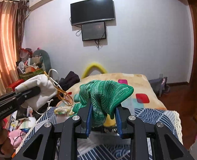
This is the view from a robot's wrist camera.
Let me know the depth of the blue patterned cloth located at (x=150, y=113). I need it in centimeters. I'd say 27.6 centimeters.
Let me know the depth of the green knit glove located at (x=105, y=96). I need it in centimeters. I'd say 10.4 centimeters.
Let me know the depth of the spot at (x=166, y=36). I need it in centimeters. I'd say 122.1 centimeters.
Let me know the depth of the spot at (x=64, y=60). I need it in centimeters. I'd say 167.0 centimeters.
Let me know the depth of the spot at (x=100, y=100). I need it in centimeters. I'd say 10.7 centimeters.
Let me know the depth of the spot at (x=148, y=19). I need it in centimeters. I'd say 117.0 centimeters.
